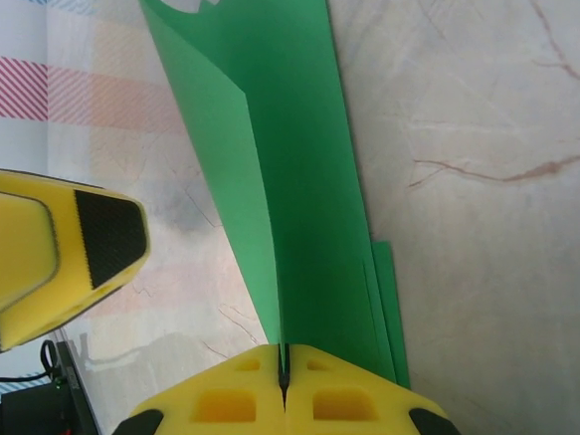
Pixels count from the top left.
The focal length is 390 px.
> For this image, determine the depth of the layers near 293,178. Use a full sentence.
From the lens, the layers near 293,178 are about 10.3 cm away.
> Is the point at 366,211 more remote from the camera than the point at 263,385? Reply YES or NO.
YES
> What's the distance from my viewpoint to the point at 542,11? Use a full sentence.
The distance between the camera and the point at 542,11 comes out to 6.1 cm.
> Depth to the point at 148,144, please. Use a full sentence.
In this image, the depth of the point at 148,144 is roughly 20.8 cm.
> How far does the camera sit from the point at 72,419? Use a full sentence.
From the lens, the point at 72,419 is about 37.7 cm away.
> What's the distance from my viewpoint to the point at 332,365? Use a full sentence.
The point at 332,365 appears at a camera distance of 7.7 cm.
